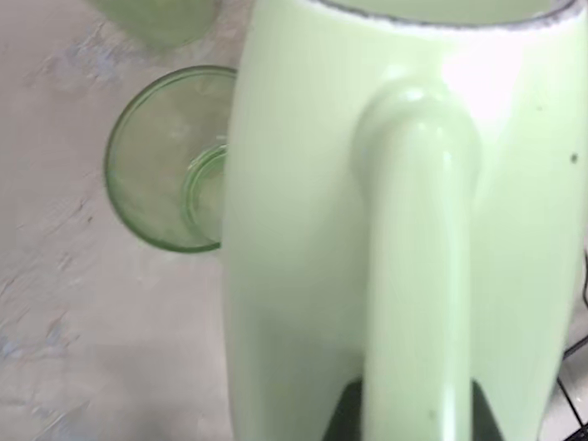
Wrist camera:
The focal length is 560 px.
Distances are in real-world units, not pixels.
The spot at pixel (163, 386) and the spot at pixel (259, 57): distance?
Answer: Somewhere around 11.1 inches.
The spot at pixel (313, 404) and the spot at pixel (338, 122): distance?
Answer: Somewhere around 1.9 inches.
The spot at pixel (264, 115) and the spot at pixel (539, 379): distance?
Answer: Somewhere around 2.6 inches.
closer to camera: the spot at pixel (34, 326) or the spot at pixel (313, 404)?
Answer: The spot at pixel (313, 404), I think.
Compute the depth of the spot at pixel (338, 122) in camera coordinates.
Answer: Depth: 3.1 inches.
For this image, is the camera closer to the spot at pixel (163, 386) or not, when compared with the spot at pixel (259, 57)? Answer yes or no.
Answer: no
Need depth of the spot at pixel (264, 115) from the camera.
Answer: Close to 3.5 inches.
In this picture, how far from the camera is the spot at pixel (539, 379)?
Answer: 4.1 inches or so.
